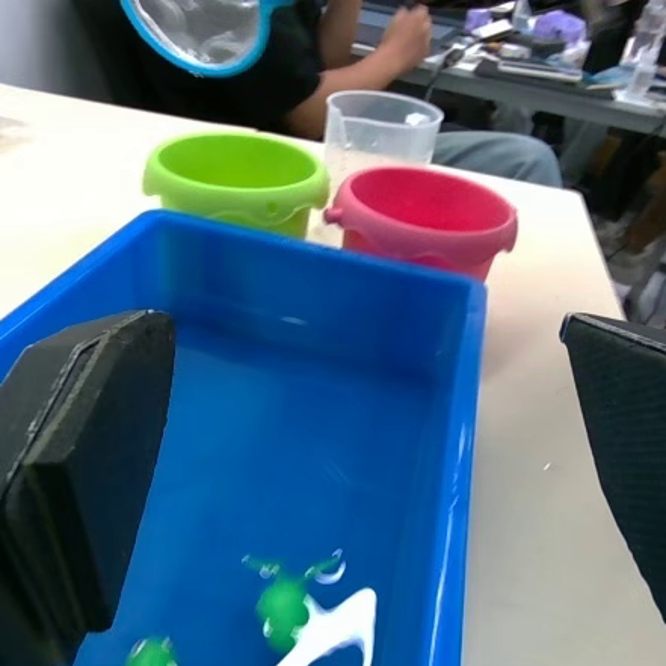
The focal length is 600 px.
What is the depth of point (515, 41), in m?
1.331
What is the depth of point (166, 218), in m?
0.329
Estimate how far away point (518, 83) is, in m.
1.174
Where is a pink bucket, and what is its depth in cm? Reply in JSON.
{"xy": [423, 212], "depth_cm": 42.4}
